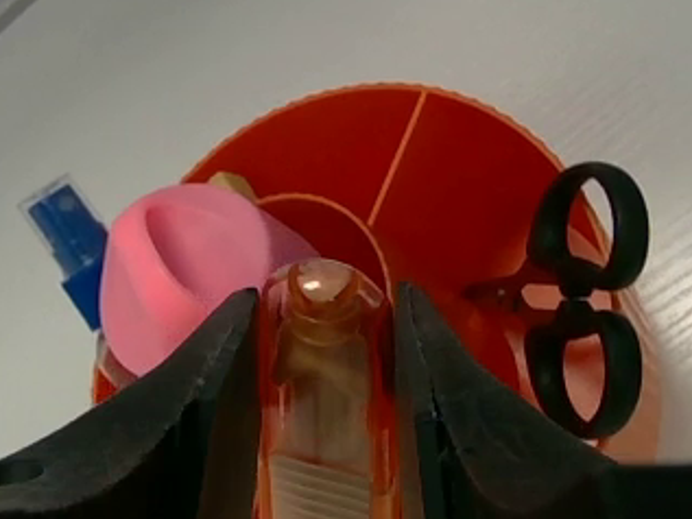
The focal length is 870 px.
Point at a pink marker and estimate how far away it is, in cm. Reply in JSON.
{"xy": [193, 243], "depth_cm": 16.4}
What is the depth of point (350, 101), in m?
0.242
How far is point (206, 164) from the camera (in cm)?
25.0
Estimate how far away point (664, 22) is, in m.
0.311
